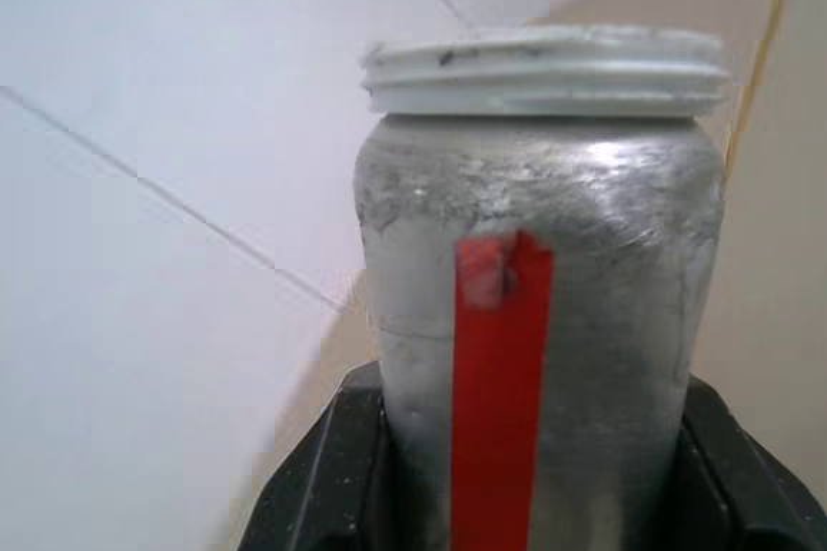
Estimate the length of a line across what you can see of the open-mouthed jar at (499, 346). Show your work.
Physical span ≈ 3.7 cm
Endpoints: (376, 344), (691, 351)
Span in the image = √((691 - 376)² + (351 - 344)²) = 315 px
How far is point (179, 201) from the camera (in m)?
0.575
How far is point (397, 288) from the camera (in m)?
0.064
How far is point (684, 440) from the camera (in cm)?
6.9
